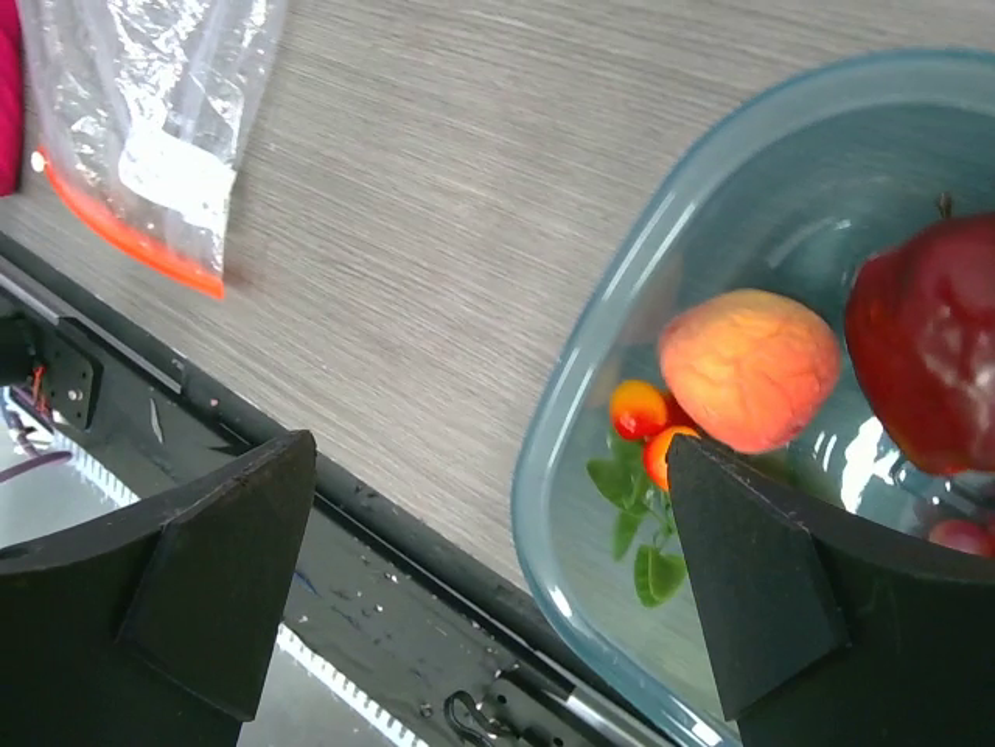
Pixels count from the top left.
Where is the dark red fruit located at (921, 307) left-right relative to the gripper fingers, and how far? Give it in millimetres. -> Right 137mm
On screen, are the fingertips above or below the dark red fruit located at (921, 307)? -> Below
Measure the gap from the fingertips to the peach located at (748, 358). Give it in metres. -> Approx. 0.119m
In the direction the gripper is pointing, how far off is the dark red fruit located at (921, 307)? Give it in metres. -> Approx. 0.058m
